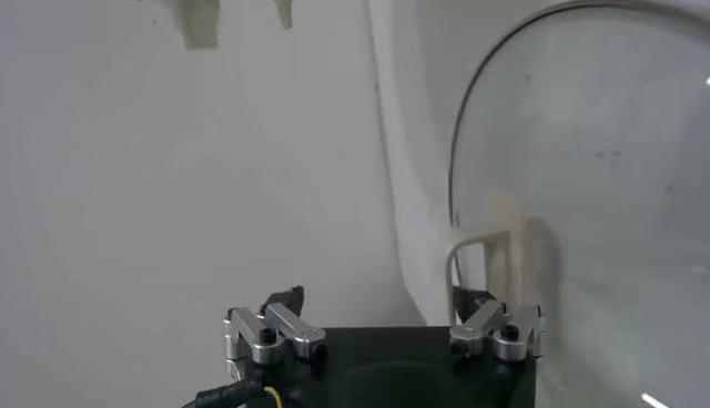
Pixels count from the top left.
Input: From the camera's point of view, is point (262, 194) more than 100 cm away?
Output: No.
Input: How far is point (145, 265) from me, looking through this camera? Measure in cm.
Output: Roughly 62.2 cm.
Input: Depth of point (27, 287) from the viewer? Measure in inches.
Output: Roughly 23.7 in.
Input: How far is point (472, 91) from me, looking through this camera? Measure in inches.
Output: Roughly 11.2 in.
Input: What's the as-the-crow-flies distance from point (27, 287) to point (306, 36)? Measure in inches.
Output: Roughly 24.3 in.
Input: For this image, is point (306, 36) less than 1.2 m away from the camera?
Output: Yes.
